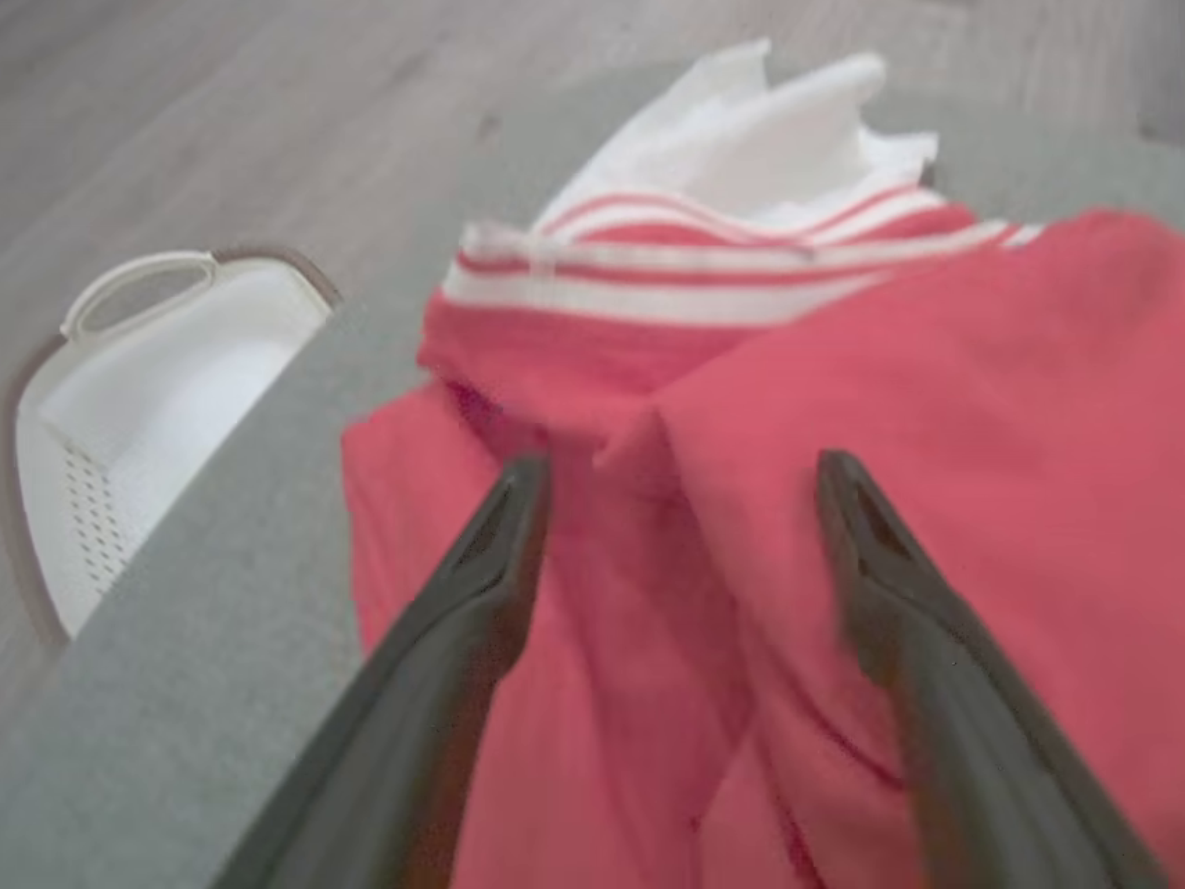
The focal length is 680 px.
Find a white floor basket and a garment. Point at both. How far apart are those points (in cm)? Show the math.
White floor basket: pixel (135, 391), depth ≈ 50.5 cm
Garment: pixel (1170, 433), depth ≈ 13.6 cm
Gap across the image ≈ 51.9 cm
Depth gap = 50.5 - 13.6 = 36.9 cm
Distance = √(gap across the image² + depth gap²) = √(51.9² + 36.9²) = 63.7 cm
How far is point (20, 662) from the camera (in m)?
0.536
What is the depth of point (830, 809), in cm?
8.4
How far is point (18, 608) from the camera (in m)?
0.558
